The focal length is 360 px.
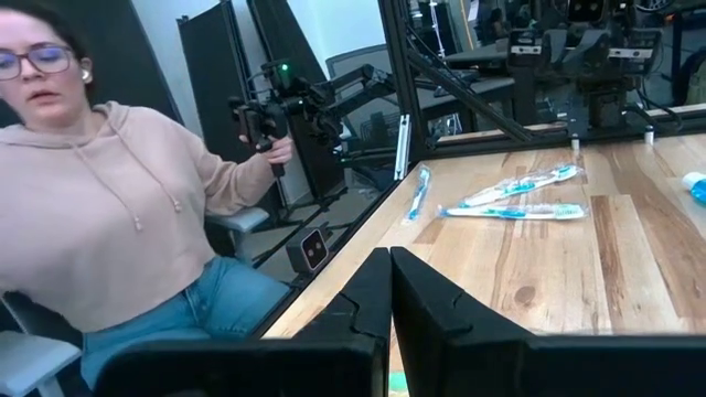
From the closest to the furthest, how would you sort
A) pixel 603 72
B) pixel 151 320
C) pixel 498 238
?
pixel 498 238 → pixel 603 72 → pixel 151 320

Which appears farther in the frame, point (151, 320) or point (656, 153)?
point (151, 320)

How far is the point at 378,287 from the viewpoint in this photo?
0.251 ft

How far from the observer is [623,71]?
18.68 inches

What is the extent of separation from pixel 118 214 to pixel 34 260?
0.125 metres

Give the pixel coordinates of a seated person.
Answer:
[122, 188]

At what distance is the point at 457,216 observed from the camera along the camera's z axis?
51.9 centimetres

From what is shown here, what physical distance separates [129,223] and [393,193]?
468mm

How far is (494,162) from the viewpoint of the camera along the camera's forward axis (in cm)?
68.7

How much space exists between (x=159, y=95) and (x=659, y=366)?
81.81 inches

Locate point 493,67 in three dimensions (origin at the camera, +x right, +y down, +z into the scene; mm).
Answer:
(458, -449, 1224)

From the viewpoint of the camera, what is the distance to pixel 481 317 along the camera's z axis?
0.063 meters

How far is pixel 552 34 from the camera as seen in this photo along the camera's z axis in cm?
49.7

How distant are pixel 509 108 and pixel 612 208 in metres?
0.845

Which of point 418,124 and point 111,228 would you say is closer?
point 111,228

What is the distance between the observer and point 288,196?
3.248m

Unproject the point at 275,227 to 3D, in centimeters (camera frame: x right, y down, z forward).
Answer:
(-69.5, 23.9, 292.3)

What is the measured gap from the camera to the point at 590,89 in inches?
24.92
